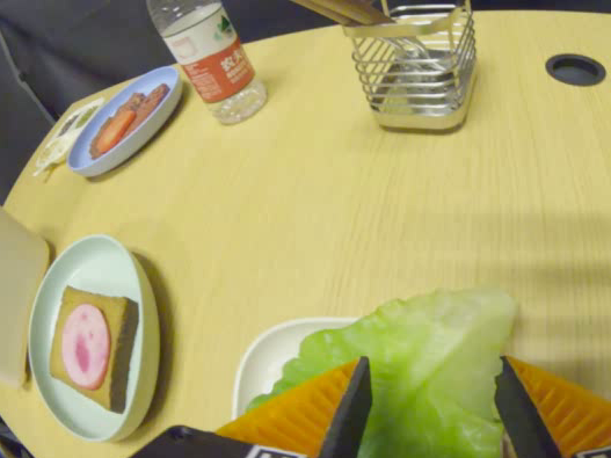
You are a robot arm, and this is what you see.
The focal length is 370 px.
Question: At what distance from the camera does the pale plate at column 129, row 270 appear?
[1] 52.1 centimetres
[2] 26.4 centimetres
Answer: 2

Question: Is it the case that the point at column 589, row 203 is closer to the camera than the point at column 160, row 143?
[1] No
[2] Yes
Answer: 2

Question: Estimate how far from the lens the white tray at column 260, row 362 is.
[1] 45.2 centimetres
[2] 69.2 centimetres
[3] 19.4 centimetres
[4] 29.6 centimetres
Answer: 3

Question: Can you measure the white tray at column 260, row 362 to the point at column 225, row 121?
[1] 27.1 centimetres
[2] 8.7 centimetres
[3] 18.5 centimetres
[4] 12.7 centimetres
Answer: 1

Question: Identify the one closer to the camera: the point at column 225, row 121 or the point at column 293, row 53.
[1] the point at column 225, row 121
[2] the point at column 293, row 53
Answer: 1

